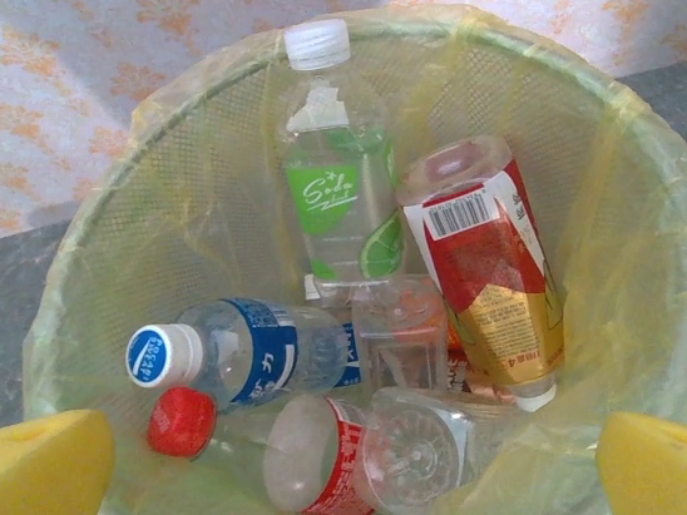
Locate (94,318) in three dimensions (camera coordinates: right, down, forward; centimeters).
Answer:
(-11.6, 2.9, 22.9)

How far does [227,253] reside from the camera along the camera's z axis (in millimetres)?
324

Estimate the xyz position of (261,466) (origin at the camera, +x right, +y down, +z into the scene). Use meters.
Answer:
(-0.043, 0.109, 0.257)

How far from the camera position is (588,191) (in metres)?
0.222

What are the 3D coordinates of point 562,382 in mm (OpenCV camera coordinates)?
(132, 75, 292)

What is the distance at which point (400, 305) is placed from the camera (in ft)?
0.999

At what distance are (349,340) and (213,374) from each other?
0.477 ft

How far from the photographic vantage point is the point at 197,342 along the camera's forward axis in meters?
0.244

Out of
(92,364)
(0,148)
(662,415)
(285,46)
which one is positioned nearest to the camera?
(662,415)

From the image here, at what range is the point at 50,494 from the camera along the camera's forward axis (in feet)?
0.255

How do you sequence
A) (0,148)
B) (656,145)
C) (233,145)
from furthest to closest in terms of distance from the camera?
1. (0,148)
2. (233,145)
3. (656,145)

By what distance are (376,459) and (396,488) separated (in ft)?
0.052

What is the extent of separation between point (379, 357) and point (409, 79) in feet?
0.557

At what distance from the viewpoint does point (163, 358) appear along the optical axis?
227 mm

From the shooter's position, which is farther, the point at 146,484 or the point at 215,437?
the point at 215,437

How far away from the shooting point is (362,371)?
0.345 meters

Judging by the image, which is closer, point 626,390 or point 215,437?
point 626,390

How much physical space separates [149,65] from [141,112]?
0.869 ft

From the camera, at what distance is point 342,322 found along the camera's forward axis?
38.0 cm

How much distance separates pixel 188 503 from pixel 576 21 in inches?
20.92

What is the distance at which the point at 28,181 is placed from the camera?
1.958ft

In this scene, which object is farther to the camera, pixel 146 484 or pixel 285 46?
pixel 285 46

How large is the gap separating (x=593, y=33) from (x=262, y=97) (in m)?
0.402
